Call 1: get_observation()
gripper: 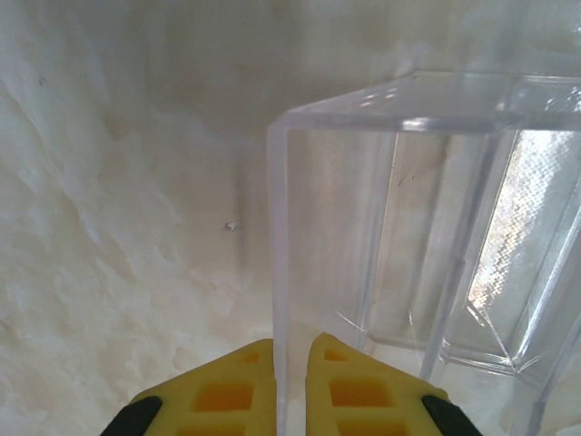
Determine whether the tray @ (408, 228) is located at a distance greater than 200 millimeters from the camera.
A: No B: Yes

A: No

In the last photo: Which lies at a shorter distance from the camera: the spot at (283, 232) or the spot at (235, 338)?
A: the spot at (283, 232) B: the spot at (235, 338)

A: the spot at (283, 232)

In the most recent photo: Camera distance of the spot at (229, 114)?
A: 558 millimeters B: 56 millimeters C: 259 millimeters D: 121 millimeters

D: 121 millimeters

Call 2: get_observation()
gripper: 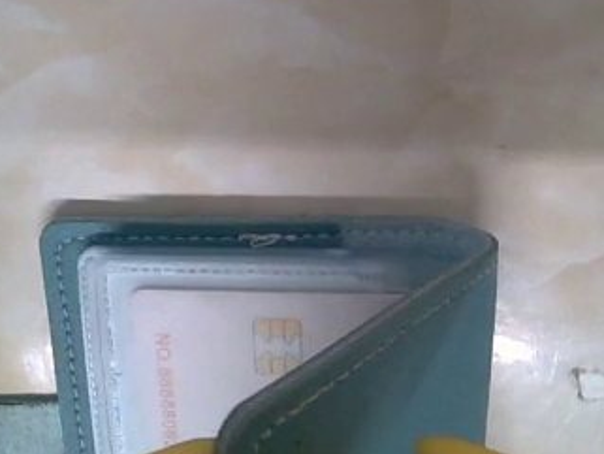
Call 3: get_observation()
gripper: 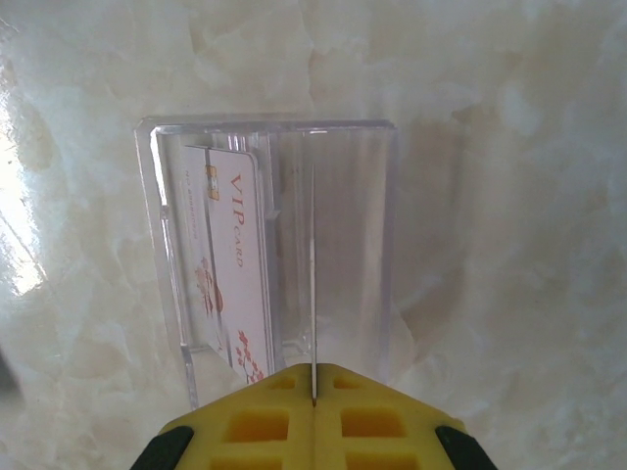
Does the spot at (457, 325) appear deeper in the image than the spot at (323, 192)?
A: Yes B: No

A: Yes

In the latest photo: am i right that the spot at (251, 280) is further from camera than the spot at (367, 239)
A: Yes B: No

B: No

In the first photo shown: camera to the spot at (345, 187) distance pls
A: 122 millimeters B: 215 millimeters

A: 122 millimeters

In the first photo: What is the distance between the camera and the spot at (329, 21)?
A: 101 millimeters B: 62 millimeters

A: 101 millimeters

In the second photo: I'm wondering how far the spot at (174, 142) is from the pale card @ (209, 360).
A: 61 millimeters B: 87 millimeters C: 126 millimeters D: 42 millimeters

D: 42 millimeters

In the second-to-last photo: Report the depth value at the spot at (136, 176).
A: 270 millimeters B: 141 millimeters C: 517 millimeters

B: 141 millimeters

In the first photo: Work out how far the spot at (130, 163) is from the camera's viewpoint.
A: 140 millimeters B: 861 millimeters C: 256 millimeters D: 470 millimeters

A: 140 millimeters

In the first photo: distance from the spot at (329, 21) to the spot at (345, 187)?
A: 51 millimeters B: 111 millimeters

A: 51 millimeters

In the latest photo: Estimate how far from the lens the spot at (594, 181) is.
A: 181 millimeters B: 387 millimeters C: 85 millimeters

A: 181 millimeters

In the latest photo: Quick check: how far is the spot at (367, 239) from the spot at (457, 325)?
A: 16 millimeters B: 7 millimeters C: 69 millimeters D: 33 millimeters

C: 69 millimeters

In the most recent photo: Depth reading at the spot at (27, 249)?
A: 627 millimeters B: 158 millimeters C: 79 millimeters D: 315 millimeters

B: 158 millimeters

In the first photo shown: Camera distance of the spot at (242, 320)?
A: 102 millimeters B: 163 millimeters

B: 163 millimeters

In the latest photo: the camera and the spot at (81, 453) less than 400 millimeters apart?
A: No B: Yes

B: Yes

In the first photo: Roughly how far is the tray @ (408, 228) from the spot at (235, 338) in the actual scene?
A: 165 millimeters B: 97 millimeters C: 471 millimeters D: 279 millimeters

B: 97 millimeters

